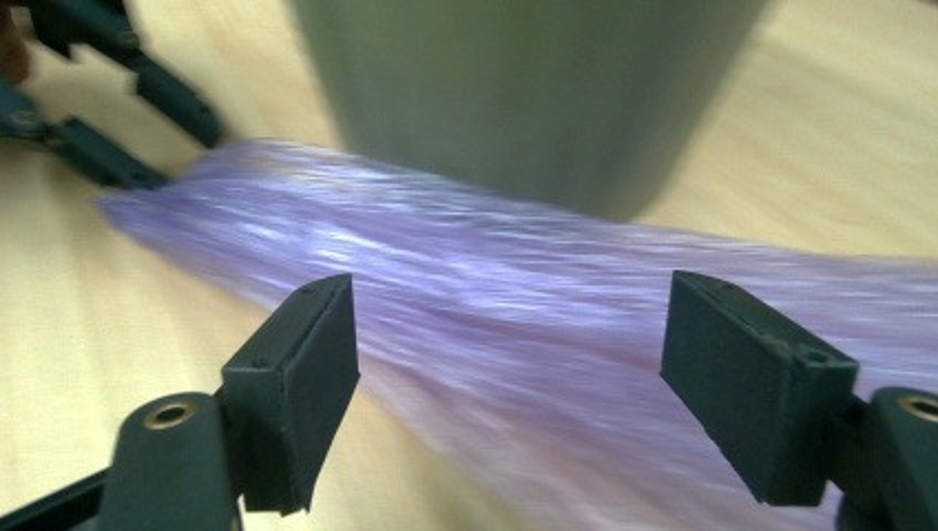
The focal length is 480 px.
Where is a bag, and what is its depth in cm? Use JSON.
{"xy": [498, 275], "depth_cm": 17.5}
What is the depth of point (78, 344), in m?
0.16
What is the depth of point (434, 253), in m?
0.18
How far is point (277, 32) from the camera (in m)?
0.30
